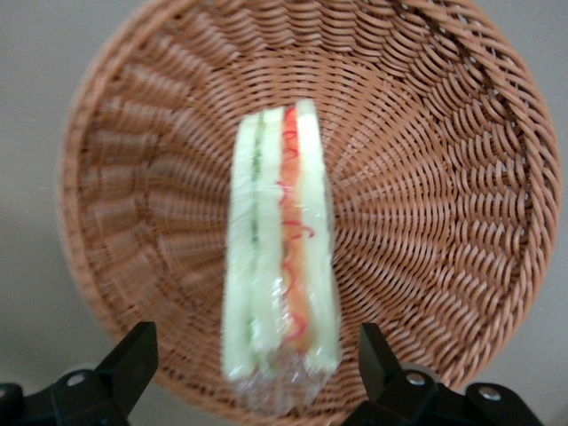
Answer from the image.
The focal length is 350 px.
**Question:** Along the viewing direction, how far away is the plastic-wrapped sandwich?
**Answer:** Approximately 14.8 centimetres

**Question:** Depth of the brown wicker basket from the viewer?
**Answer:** Approximately 22.7 centimetres

